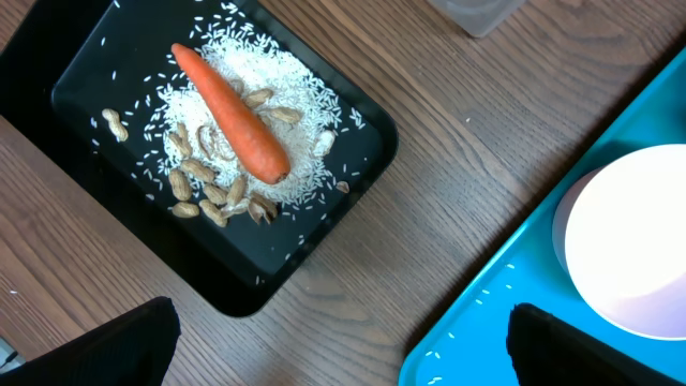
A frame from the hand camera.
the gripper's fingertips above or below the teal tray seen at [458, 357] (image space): above
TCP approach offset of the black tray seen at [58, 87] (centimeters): 23.6
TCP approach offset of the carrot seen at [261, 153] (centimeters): 15.8
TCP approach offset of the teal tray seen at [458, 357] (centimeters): 12.0
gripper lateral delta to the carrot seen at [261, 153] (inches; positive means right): -2.2
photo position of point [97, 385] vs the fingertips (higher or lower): lower
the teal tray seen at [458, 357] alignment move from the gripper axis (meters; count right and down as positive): +0.092, +0.166
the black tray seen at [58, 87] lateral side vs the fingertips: left
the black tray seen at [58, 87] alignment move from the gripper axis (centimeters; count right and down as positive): -24.6, -2.4
